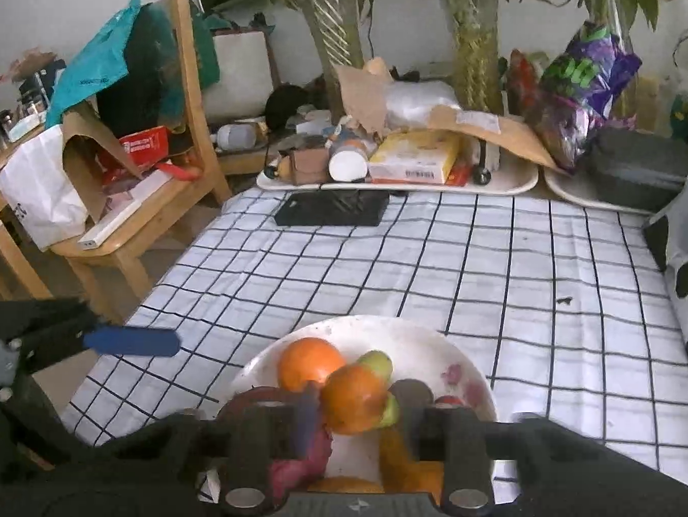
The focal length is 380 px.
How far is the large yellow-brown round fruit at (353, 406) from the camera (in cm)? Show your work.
Actual size ~ 2.6 cm
Endpoints: (353, 364), (353, 434)
Apparent size = 434 - 364 = 70 px
Distance from the camera = focal length * actual size / apparent size = 380 * 2.6 / 70 = 14.1 cm
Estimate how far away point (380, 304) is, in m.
0.358
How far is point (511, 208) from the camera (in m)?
0.425
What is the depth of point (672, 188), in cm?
30.6
